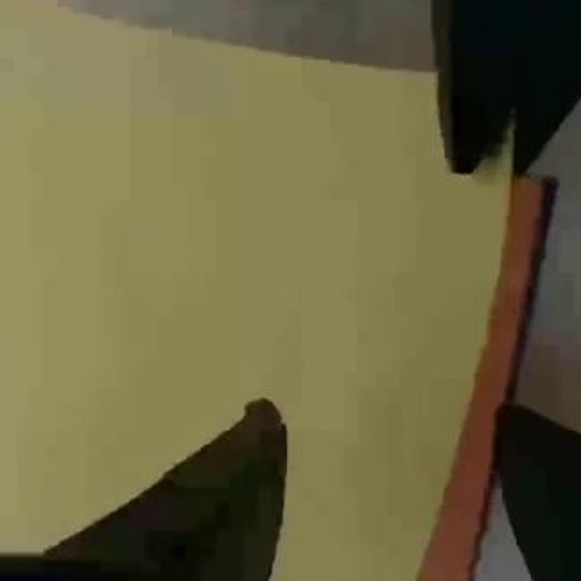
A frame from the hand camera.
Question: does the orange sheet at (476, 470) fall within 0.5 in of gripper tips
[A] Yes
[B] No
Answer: B

